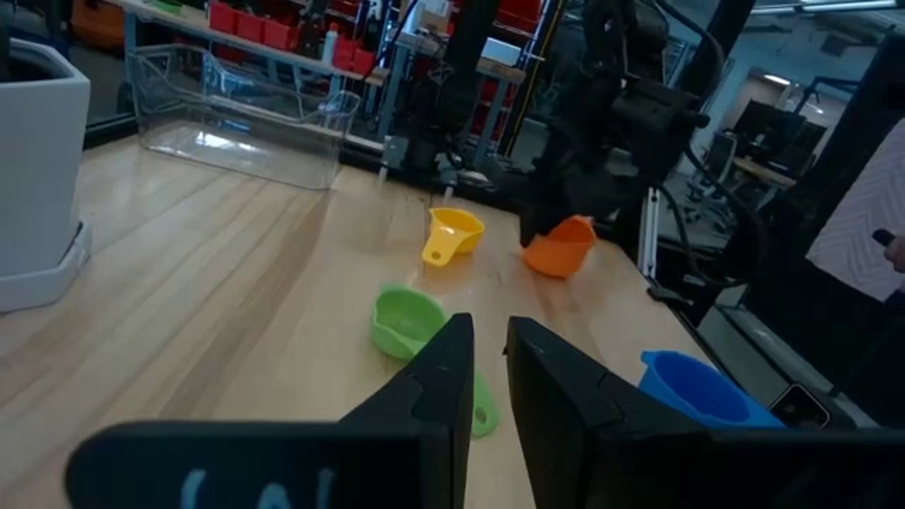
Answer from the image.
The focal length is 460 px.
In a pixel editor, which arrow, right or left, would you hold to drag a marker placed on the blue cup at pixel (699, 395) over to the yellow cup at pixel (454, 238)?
left
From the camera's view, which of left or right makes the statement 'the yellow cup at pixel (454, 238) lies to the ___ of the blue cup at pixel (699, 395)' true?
left
